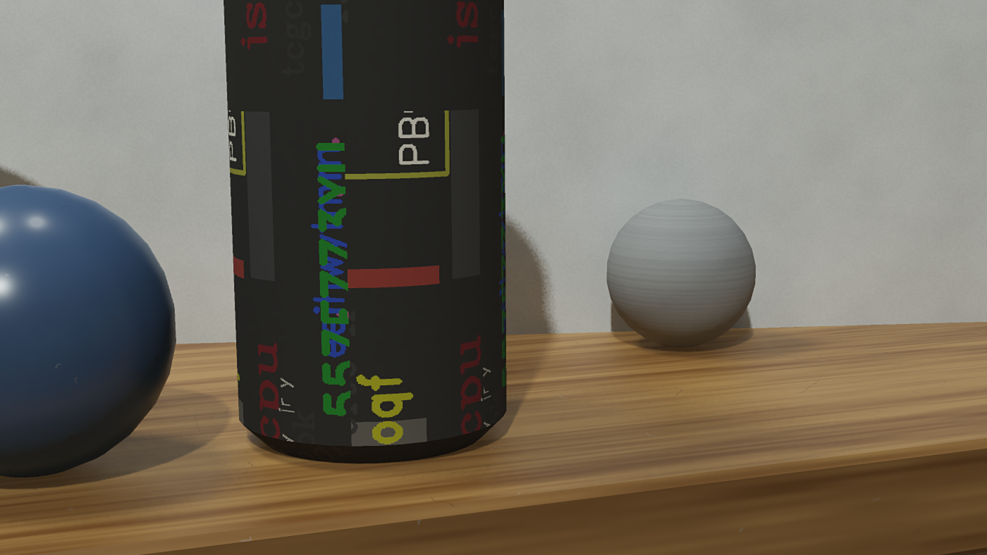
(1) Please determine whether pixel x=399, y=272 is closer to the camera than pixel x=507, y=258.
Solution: Yes.
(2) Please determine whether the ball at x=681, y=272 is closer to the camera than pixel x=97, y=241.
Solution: No.
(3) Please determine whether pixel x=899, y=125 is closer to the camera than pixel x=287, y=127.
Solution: No.
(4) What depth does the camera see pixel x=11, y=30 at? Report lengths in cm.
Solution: 44 cm.
